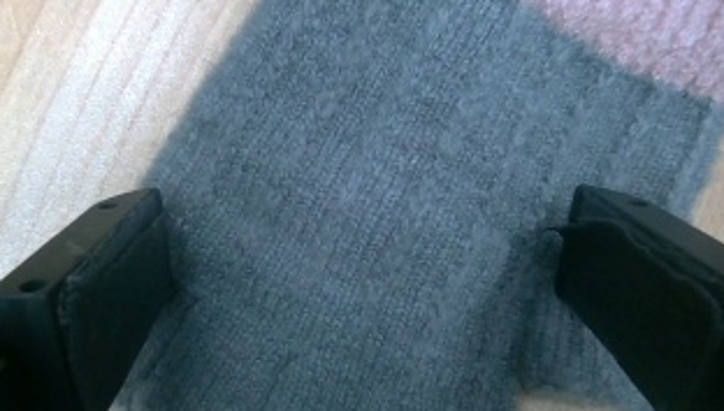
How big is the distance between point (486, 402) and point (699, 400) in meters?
0.04

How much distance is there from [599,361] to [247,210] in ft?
0.25

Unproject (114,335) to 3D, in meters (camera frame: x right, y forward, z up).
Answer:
(-0.037, 0.072, -0.019)

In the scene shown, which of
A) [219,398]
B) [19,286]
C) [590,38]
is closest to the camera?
[19,286]

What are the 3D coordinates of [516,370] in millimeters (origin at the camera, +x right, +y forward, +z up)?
(31, 102, -33)

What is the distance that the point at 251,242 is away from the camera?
0.10 meters

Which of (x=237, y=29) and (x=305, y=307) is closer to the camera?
(x=305, y=307)

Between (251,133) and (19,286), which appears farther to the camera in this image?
(251,133)

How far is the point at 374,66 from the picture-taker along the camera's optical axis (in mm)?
107

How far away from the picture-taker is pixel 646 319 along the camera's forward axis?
0.08 metres

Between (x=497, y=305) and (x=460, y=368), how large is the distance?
0.01 meters

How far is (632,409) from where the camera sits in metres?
0.12

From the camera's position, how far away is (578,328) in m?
0.10

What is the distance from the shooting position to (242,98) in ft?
0.34

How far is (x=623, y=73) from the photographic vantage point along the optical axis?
0.12 metres

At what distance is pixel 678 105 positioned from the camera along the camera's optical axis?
11.6 centimetres

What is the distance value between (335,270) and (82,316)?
4.7cm
